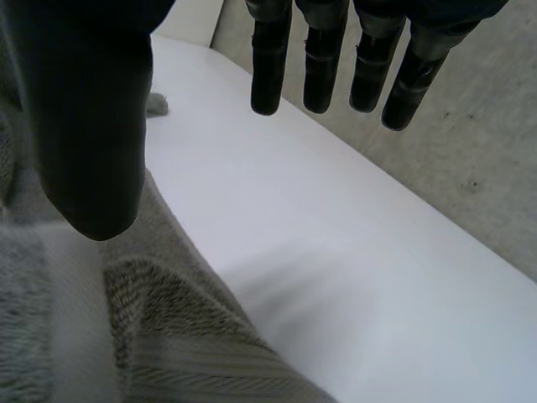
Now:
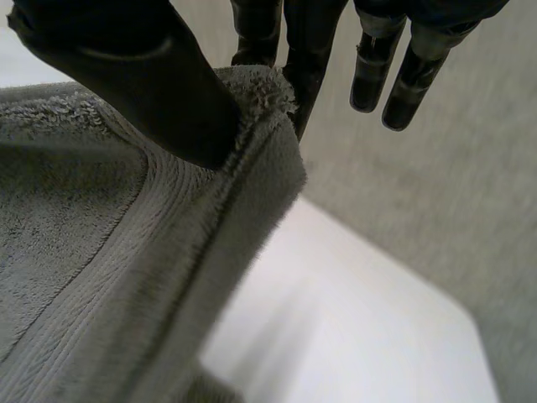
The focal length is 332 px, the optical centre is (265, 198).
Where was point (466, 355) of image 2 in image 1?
out of view
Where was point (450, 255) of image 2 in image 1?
out of view
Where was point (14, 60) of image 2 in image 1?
[169, 64]
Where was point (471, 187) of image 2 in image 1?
out of view
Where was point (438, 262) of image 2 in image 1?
out of view
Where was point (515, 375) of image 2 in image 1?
out of view
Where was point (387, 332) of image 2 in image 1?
out of view
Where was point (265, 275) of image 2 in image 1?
[426, 323]
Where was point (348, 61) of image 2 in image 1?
out of view
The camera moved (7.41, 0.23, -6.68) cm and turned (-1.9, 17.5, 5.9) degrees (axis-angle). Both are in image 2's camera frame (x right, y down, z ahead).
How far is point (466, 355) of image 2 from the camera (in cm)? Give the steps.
Match in image 1: out of view, so can't triangulate
Estimated depth ≈ 53.8 cm
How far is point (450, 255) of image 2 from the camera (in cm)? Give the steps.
Match in image 1: out of view, so can't triangulate
Estimated depth ≈ 66.2 cm
